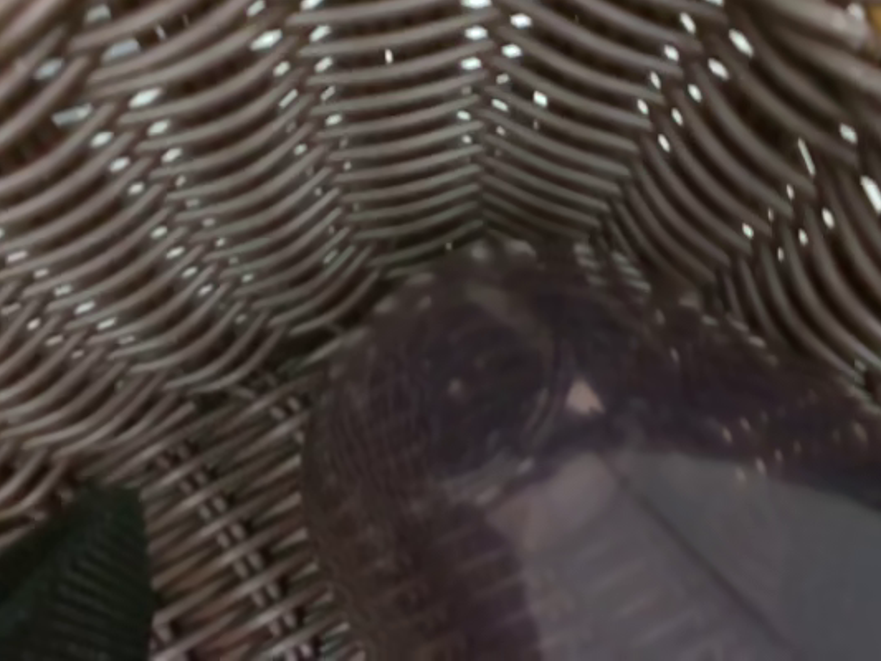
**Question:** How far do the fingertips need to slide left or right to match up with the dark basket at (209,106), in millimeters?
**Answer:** 32mm left.

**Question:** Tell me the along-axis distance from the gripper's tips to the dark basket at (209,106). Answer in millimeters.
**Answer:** 22mm.

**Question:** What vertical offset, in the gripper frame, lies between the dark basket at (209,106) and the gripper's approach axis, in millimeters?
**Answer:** 46mm up.

